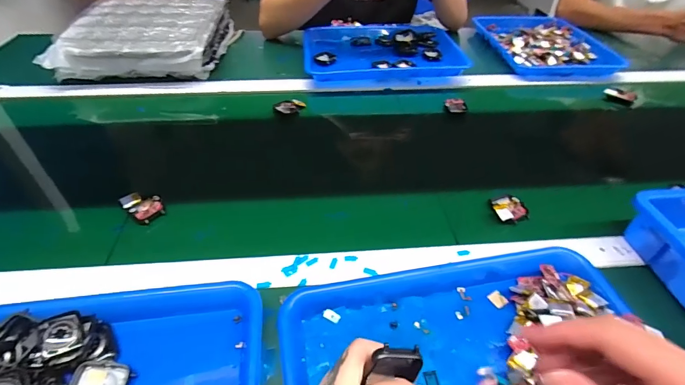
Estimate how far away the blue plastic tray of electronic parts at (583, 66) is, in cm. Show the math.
Edges: (472, 19), (627, 65)
Physical size ≈ 39.7 cm
Size in the image = √((627 − 472)² + (65 − 19)²) = 162 px
Focal length ≈ 360 px
Distance from the camera = focal length × physical size / size in the image = 360 × 39.7 / 162 = 88.2 cm
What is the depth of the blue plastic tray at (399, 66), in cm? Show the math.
Edges: (303, 66), (471, 60)
Physical size ≈ 37.4 cm
Size in the image = √((471 − 303)² + (66 − 60)²) = 168 px
Distance from the camera = focal length × physical size / size in the image = 360 × 37.4 / 168 = 80.1 cm
